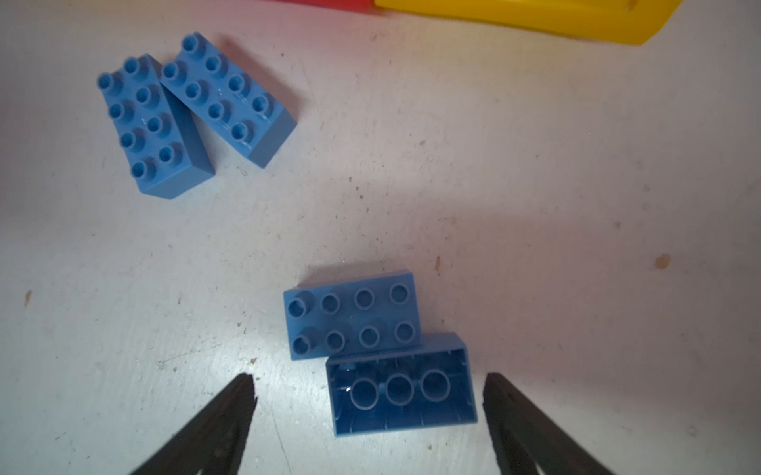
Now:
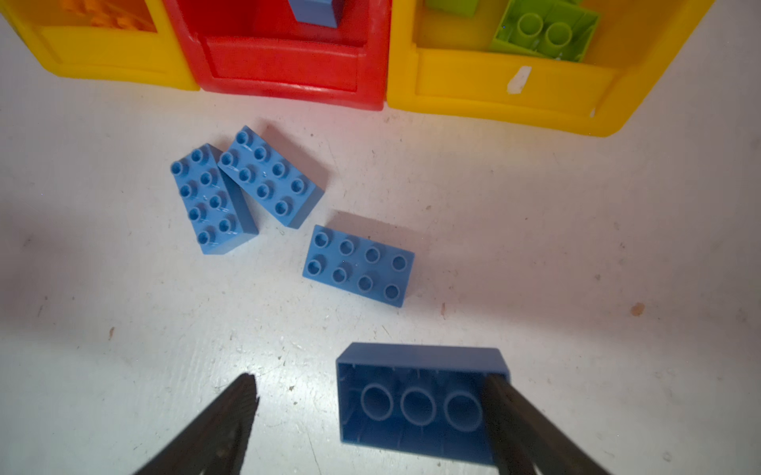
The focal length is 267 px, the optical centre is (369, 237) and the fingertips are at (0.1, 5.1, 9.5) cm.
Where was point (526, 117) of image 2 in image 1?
[547, 18]
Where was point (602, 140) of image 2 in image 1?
[634, 49]
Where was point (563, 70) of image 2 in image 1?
out of view
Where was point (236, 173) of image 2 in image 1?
[182, 89]
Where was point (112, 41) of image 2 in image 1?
out of view
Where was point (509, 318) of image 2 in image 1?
[515, 273]
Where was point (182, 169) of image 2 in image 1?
[113, 84]
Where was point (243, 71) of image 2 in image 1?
out of view
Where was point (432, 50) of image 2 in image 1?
out of view
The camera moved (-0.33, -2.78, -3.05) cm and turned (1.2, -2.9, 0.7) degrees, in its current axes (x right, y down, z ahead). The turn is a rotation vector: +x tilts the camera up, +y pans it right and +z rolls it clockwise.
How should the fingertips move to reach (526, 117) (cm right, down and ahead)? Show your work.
Match in image 1: (547, 18)
Lens distortion: small
With the camera's turn undone = (547, 18) rotated by (-1.2, 2.9, -0.7) degrees = (561, 17)
Parallax in y = 17 - 117 = -100 px
Pixels from centre = 17 - 237 = -220 px
Depth = (focal length * move down - pixels from centre * move ahead) / parallax = (267 * (-2.78) - (-220) * (-3.05)) / (-100) = (-742.26 - 671) / (-100) = -1413.26 / (-100) = 14.1 cm
Right of the camera: about 8.3 cm
Down from the camera: about -5.9 cm
Offset = (right, down, depth) - fingertips = (8.3, -5.9, 14.1) - (0.1, 5.1, 9.5) = (8.2, -11.0, 4.6) cm
Would closing now pinch that exact spot? no
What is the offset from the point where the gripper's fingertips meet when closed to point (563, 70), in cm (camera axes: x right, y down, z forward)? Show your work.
Match in image 1: out of view, so can't triangulate
Depth: about 13.2 cm
Right of the camera: about 9.7 cm
Down from the camera: about -7.7 cm
Offset = (right, down, depth) - fingertips = (9.7, -7.7, 13.2) - (0.1, 5.1, 9.5) = (9.6, -12.8, 3.7) cm
Would closing now pinch that exact spot? no
